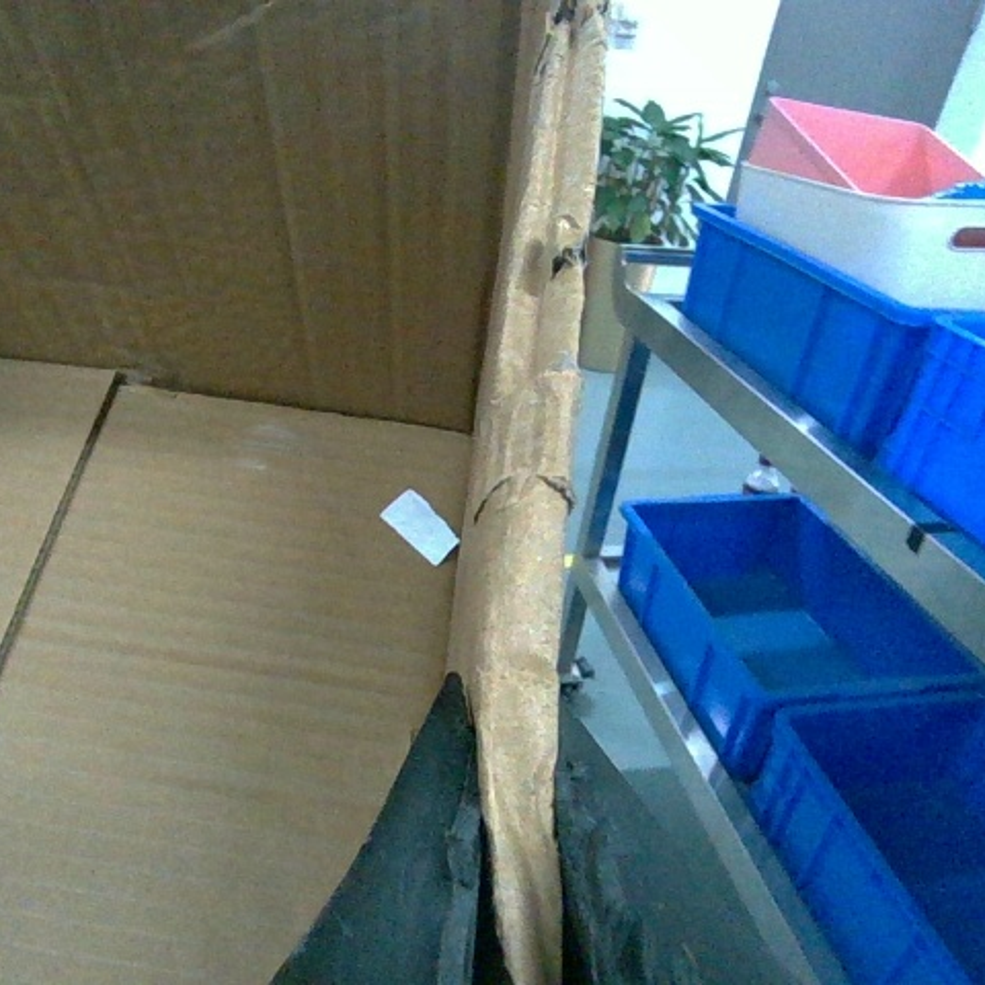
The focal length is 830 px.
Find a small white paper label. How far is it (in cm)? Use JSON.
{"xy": [409, 514], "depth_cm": 30.3}
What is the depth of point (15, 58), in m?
0.212
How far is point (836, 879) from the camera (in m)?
0.913
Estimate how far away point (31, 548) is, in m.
0.291
